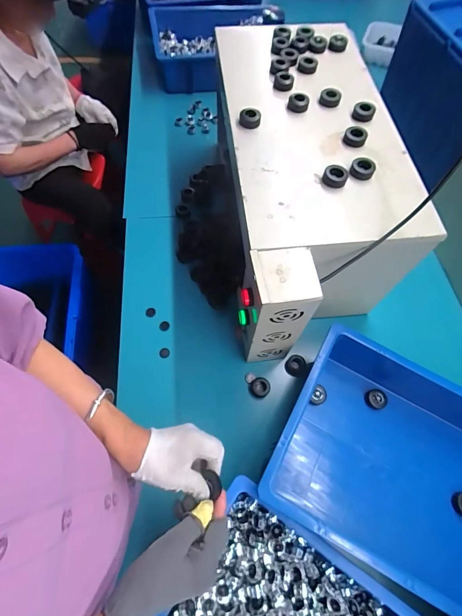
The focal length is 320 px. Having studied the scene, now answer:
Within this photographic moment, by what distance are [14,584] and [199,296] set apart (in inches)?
21.99

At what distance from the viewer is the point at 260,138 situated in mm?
552

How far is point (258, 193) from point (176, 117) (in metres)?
0.654

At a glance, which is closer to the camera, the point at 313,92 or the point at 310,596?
the point at 310,596

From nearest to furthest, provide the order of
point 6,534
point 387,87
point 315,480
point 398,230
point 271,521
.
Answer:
1. point 6,534
2. point 398,230
3. point 271,521
4. point 315,480
5. point 387,87

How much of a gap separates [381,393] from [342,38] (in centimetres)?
73.2

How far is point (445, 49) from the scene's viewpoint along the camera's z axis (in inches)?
28.78

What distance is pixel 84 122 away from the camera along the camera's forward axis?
0.970 metres

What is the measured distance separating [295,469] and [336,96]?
2.230 ft

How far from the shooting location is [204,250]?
0.735 metres

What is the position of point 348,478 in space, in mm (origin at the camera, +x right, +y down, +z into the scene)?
(203, 297, 557)

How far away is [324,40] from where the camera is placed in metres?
0.667

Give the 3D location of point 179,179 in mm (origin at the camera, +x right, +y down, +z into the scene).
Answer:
(-139, -344, 860)

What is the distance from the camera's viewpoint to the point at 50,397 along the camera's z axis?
30.0 centimetres

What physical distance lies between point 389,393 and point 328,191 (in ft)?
1.329

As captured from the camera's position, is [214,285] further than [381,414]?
Yes

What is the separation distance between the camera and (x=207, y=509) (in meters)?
0.396

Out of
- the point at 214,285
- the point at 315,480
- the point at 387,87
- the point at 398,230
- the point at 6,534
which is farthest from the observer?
the point at 387,87

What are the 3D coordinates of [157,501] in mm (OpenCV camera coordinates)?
(-126, 332, 550)

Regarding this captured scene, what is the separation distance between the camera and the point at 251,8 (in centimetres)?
112.0

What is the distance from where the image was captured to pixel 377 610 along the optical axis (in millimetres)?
469

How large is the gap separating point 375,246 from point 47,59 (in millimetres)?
994

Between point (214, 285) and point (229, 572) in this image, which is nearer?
point (229, 572)
